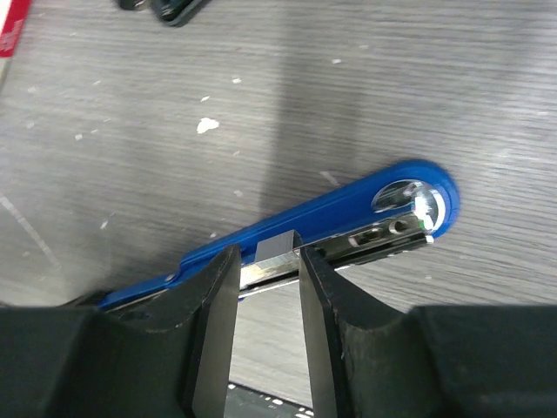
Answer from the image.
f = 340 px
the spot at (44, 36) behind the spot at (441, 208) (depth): 28 mm
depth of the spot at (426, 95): 134 mm
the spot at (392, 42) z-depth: 129 mm
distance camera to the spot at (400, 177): 144 mm
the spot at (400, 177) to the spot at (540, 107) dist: 54 mm
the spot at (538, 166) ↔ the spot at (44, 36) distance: 235 mm
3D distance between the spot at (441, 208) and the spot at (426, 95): 47 mm
